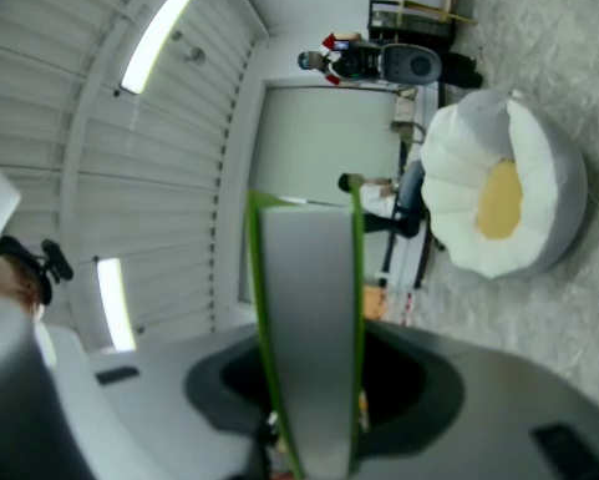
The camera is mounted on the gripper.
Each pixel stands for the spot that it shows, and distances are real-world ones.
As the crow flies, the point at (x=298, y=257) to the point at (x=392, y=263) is 2.2 m.
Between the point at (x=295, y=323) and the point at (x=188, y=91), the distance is 2.4 m.
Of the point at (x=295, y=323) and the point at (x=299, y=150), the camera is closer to the point at (x=295, y=323).
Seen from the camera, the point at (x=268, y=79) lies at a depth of 2.1 m.
